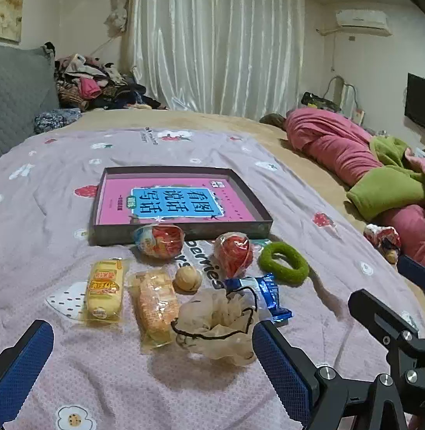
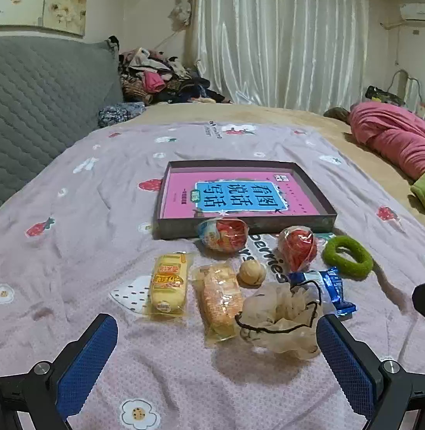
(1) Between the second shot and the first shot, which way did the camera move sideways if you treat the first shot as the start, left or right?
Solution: left
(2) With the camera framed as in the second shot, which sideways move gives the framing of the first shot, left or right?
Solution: right
